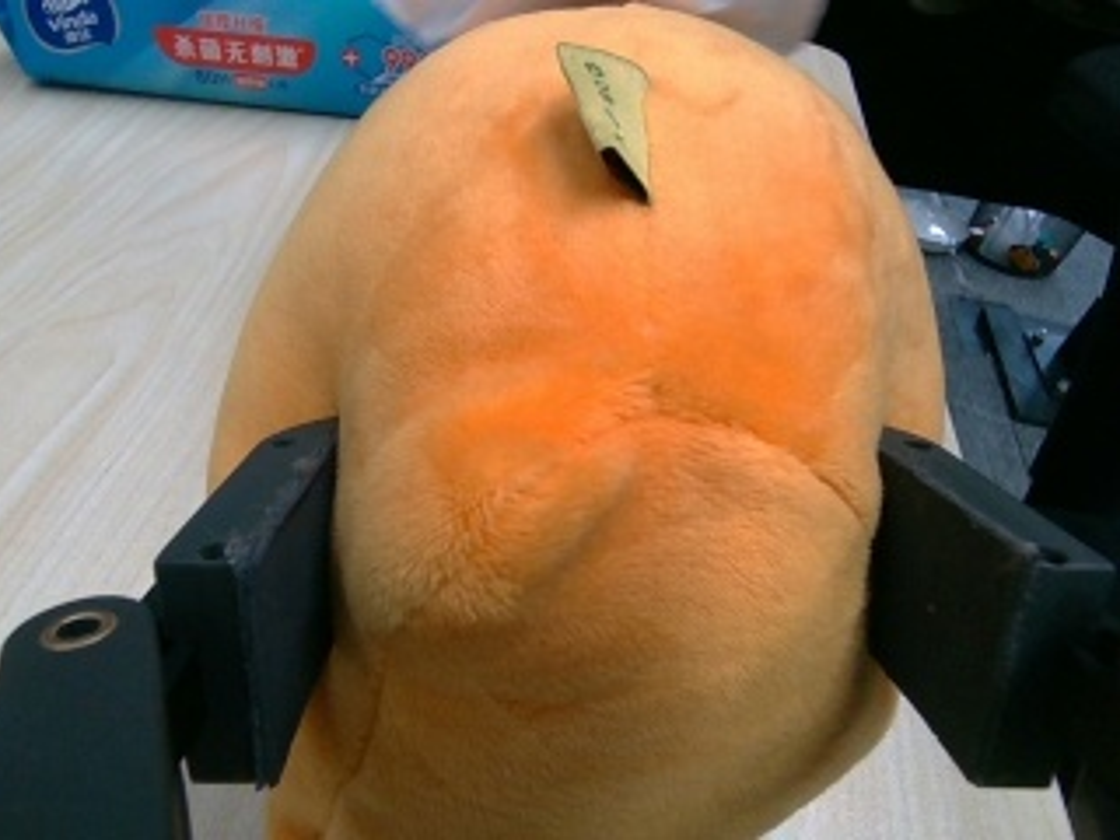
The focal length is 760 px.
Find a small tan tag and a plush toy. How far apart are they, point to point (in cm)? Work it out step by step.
Small tan tag: at (607, 78), depth ≈ 7.8 cm
Plush toy: at (610, 362), depth ≈ 6.9 cm
Difference in the image plane ≈ 3.0 cm
Depth difference = 7.8 − 6.9 = 0.9 cm
Straight-line distance = √(difference in the image plane² + depth difference²) = √(3.0² + 0.9²) = 3.1 cm
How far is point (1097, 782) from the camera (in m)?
0.06
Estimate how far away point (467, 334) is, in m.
0.07
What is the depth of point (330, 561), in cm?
8.2
